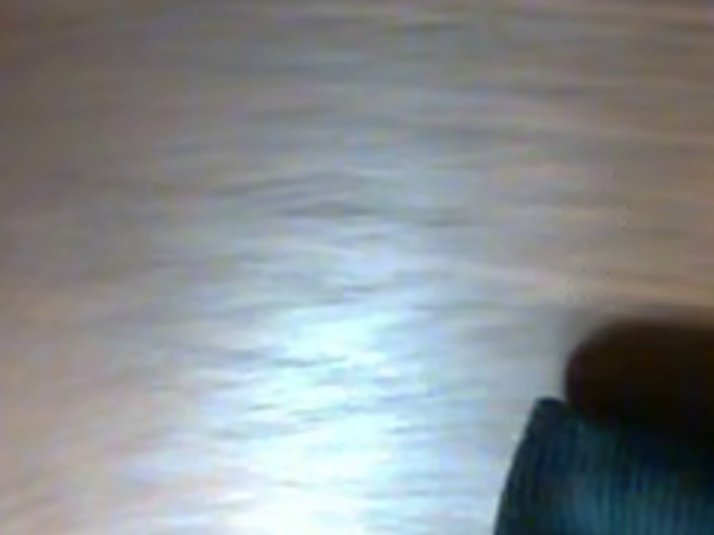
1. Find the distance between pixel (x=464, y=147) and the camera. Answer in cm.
7.2 centimeters.
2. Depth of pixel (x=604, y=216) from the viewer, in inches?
2.7 inches.
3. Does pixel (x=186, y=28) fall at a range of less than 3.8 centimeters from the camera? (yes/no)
No.
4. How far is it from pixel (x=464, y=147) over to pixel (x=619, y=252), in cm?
1.4 centimeters.
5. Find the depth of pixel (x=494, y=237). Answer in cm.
7.5 centimeters.
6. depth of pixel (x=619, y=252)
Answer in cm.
7.1 centimeters.
